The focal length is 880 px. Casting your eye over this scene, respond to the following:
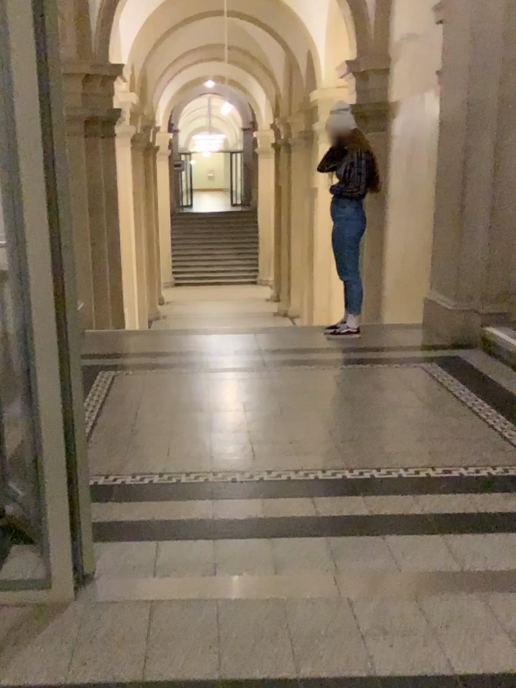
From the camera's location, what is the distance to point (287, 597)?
2654 millimetres

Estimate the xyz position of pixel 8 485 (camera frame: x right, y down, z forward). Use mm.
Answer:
(-986, 559, 3402)

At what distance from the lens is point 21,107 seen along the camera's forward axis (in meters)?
2.36

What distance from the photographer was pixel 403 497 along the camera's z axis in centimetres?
349

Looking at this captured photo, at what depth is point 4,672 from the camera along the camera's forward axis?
221 cm

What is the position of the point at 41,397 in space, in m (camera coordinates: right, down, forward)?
(-0.64, 0.16, 2.56)

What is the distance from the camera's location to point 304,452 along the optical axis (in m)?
4.06

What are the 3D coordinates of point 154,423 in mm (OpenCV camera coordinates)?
(-536, 409, 4503)

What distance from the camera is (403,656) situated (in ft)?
7.60

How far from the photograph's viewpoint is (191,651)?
7.65 feet

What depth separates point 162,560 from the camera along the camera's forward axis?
2901 millimetres

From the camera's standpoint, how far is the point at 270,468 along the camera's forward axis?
12.6 ft
